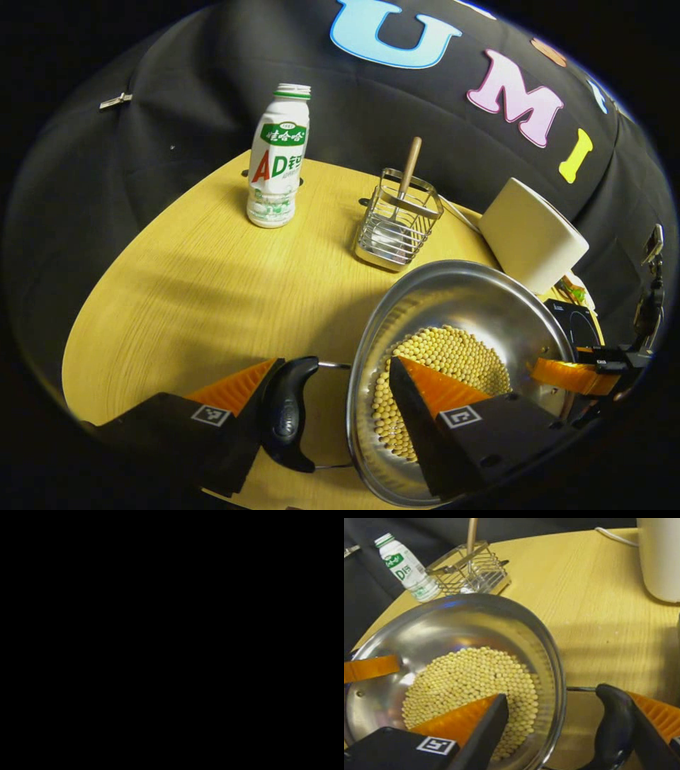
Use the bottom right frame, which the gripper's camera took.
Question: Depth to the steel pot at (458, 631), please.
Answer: 23.9cm

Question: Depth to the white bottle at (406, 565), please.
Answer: 38.7cm

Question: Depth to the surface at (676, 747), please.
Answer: 5.5cm

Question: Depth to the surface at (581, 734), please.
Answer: 15.5cm

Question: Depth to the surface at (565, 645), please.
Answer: 23.0cm

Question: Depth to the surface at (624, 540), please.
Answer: 32.4cm

